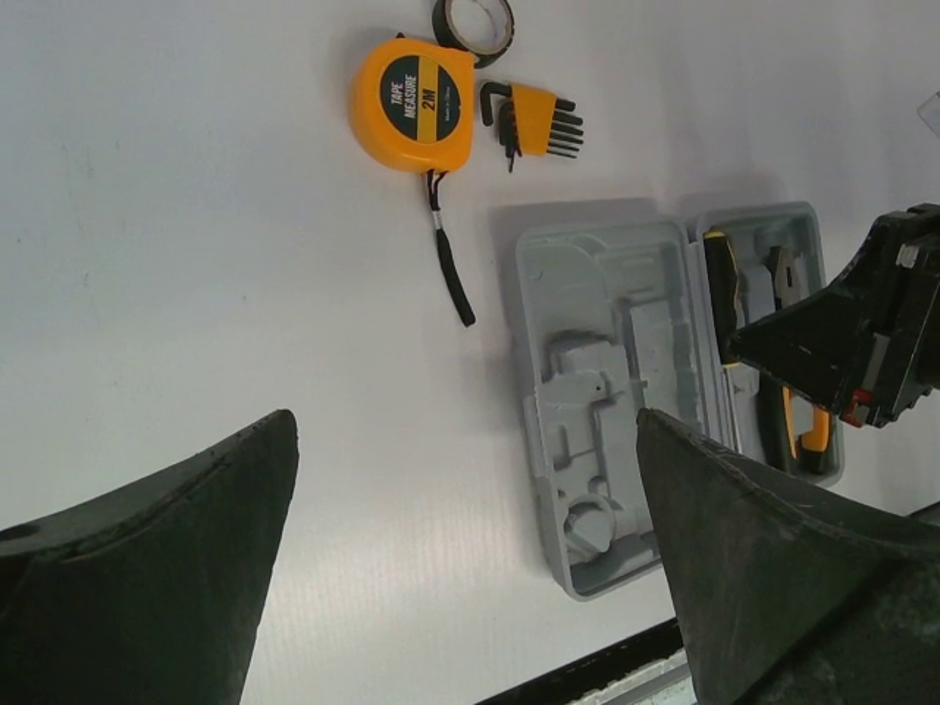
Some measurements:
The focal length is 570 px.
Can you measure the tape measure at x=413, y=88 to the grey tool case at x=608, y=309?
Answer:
Around 6.3 in.
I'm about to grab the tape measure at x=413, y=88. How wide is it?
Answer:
Close to 2.3 in.
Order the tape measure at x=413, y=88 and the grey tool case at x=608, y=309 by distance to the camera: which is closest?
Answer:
Going with the tape measure.
